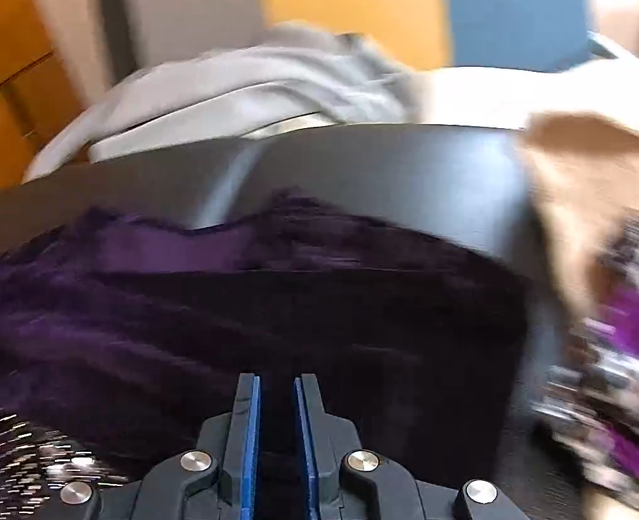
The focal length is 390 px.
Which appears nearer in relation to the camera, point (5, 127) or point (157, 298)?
point (157, 298)

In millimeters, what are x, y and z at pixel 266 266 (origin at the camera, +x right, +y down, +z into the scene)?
(-33, 4, 239)

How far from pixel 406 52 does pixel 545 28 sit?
33.4cm

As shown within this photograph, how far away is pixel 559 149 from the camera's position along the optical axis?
8.53 inches

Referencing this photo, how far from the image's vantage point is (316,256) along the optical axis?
0.786ft

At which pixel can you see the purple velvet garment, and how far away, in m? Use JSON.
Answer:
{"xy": [209, 320], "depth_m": 0.215}

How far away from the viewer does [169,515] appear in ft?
0.183

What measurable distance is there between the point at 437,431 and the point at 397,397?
0.99 inches

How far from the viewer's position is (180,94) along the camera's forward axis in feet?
2.182

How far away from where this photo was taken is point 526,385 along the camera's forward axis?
0.563 feet

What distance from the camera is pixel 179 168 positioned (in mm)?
391

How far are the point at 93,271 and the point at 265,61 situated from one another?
0.554m

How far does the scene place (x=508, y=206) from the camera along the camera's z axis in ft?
0.874

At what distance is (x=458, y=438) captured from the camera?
0.155 metres

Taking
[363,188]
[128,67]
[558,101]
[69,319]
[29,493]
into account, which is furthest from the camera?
[128,67]

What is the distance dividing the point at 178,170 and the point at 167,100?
0.379 metres

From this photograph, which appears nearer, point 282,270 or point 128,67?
point 282,270

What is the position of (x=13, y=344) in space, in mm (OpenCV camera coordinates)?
(-218, 59, 211)
